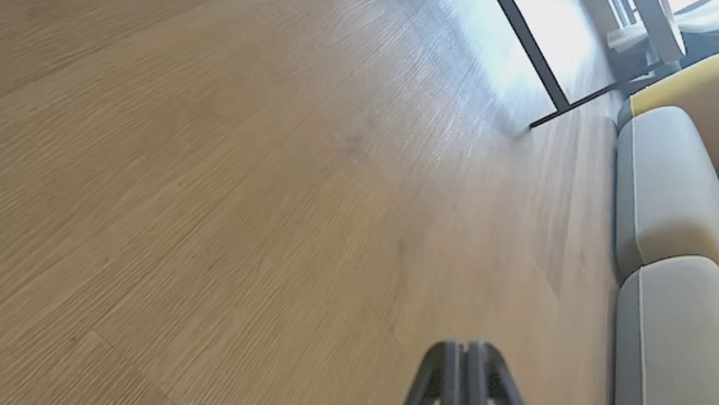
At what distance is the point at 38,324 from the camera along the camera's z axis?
21.14 inches

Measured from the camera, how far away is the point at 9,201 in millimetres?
572

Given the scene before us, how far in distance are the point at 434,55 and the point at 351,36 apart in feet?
1.005

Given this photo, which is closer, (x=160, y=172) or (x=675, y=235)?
(x=160, y=172)

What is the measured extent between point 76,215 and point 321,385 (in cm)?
31.1

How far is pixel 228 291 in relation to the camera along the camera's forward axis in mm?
698

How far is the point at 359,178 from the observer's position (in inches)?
38.60

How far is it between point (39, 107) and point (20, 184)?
87mm

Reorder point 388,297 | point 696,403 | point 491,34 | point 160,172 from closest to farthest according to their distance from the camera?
point 160,172
point 388,297
point 696,403
point 491,34

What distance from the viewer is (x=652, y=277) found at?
1.666 meters

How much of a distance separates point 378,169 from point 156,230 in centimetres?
44.0

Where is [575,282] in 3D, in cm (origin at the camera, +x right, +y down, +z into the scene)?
(55.8, 20.4, 155.1)

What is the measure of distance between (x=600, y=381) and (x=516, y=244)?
43.9 centimetres

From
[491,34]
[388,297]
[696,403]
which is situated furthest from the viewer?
[491,34]

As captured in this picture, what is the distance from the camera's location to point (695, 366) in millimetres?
1291

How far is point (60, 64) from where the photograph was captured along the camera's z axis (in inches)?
26.46

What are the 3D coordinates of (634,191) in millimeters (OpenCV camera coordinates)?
(967, -50, 2097)

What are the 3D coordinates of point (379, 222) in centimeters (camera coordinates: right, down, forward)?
(3.1, 3.2, 97.1)

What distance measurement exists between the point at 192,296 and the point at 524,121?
1.266 m

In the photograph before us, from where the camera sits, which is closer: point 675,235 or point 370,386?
point 370,386

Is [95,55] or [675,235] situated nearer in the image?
[95,55]

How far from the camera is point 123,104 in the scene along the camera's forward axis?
2.328 feet

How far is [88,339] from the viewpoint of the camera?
1.839ft
